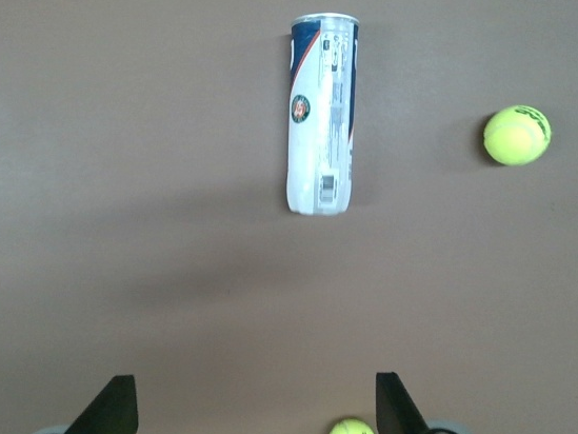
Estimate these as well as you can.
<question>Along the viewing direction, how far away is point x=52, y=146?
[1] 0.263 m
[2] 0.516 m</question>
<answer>2</answer>
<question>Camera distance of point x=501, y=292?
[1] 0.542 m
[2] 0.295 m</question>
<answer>1</answer>
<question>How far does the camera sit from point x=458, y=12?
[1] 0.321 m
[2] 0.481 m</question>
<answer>2</answer>
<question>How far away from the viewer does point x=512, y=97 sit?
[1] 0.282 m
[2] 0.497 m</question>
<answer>2</answer>
